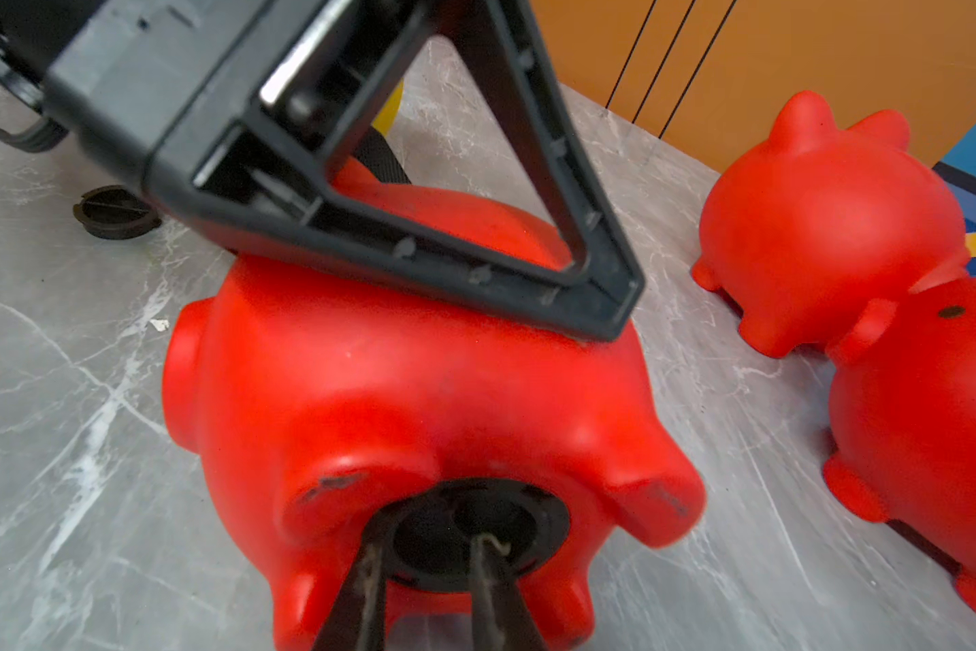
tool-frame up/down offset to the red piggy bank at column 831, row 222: 0.8 in up.
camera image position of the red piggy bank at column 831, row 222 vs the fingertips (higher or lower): Higher.
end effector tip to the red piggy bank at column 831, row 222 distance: 9.8 in.
